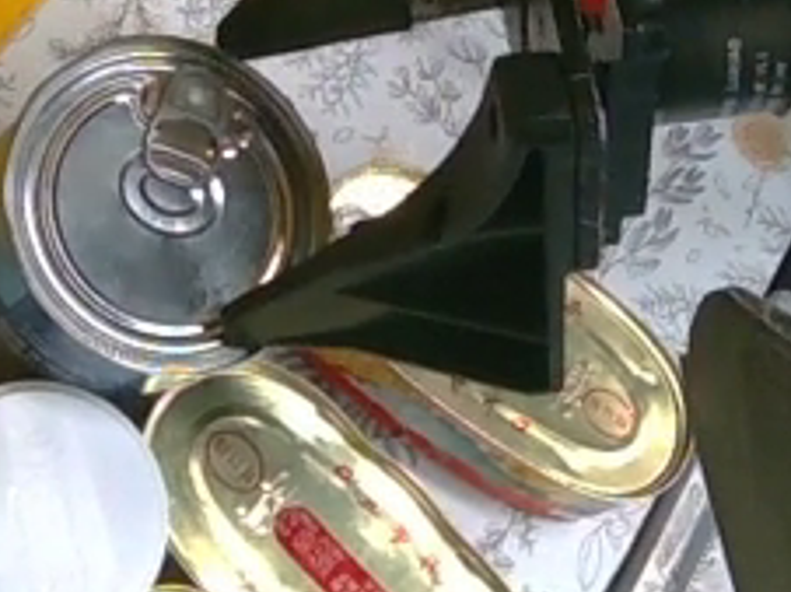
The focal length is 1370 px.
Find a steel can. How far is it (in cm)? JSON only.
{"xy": [152, 190], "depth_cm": 33.5}
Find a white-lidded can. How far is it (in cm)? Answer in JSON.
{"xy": [33, 506], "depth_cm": 33.0}
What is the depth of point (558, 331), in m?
0.30
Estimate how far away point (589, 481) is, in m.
0.43
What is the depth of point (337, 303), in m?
0.31
